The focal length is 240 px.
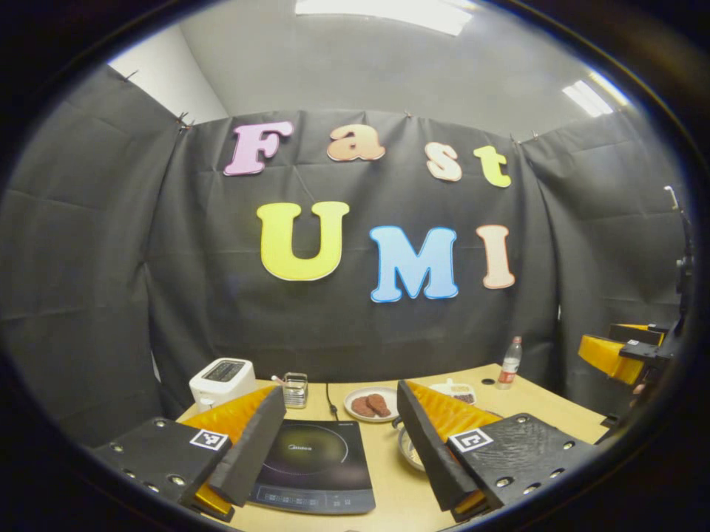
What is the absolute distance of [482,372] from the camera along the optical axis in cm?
87.5

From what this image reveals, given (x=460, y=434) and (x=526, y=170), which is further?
(x=526, y=170)

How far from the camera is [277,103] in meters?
1.416

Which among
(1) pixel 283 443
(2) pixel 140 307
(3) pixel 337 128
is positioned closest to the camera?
(1) pixel 283 443

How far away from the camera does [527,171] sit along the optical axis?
1078 millimetres

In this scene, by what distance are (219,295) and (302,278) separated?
1.208 ft

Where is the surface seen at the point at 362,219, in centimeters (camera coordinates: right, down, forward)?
(3.0, -21.8, 94.8)

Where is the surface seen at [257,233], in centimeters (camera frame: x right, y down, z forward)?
(-39.1, -15.0, 89.0)

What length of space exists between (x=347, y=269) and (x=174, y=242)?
79.2 centimetres

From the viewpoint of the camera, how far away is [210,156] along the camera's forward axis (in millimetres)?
883

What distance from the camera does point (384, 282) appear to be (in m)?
0.938

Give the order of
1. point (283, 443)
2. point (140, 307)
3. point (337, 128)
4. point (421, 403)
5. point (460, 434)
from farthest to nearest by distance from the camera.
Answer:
point (337, 128) > point (140, 307) > point (283, 443) > point (421, 403) > point (460, 434)

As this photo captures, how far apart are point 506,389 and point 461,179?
109.1 cm

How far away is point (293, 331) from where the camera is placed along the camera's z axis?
880 mm

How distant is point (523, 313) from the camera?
1.012m

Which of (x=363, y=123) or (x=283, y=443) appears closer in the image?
(x=283, y=443)

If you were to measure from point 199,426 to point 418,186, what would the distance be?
1.108 metres

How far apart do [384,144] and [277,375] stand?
1.281m

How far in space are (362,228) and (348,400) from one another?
0.740m

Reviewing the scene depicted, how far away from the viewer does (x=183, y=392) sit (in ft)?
2.456

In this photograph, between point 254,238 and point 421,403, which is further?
point 254,238

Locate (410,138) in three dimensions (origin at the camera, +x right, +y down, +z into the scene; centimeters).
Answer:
(28.6, -72.8, 100.7)

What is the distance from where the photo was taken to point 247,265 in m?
0.876
